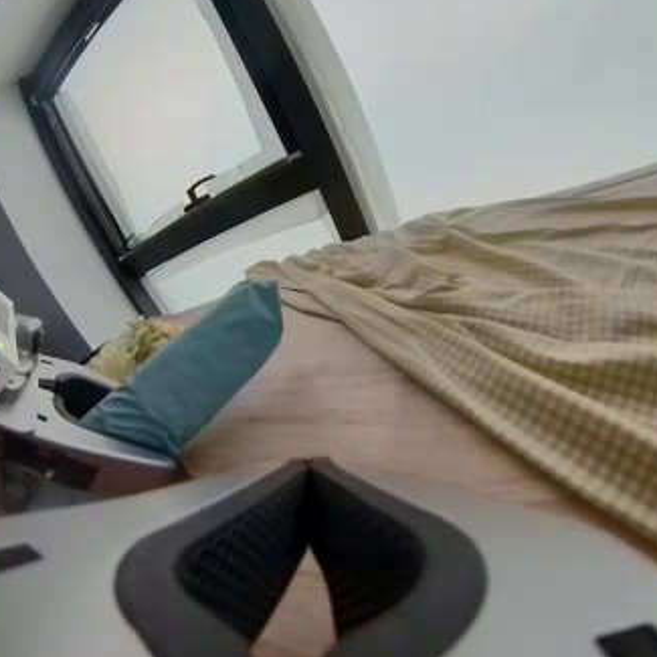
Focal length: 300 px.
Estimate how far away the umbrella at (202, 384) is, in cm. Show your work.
Real size ≈ 6.1 cm
Endpoints: (167, 342), (223, 408)
Apparent size = √((223 - 167)² + (408 - 342)²) = 87 px
Distance = focal length × real size / apparent size = 300 × 6.1 / 87 = 21.0 cm
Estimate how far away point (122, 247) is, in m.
1.07
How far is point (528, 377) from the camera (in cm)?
12.7
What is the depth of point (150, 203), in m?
1.01
